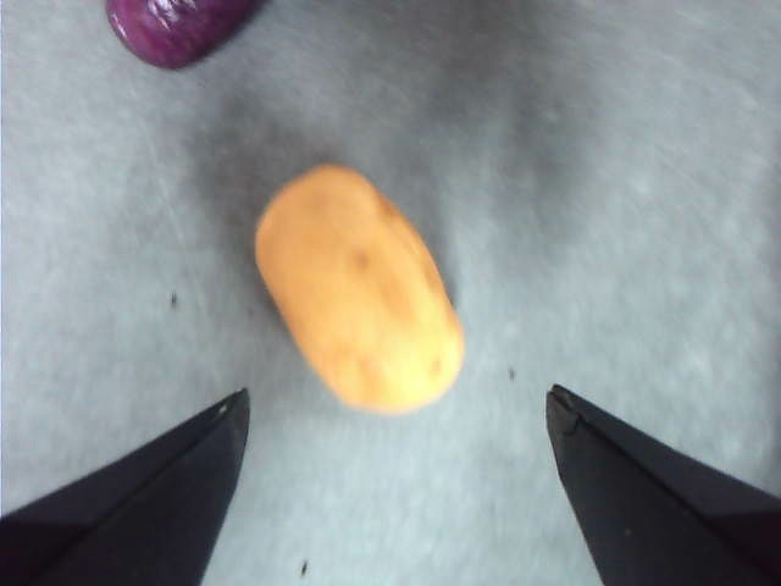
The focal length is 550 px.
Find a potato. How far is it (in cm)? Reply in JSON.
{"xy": [360, 291], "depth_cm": 18.0}
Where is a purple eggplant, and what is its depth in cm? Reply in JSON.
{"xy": [178, 25], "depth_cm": 18.8}
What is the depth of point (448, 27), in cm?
23.8
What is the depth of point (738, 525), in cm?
7.1
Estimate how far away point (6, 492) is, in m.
0.21
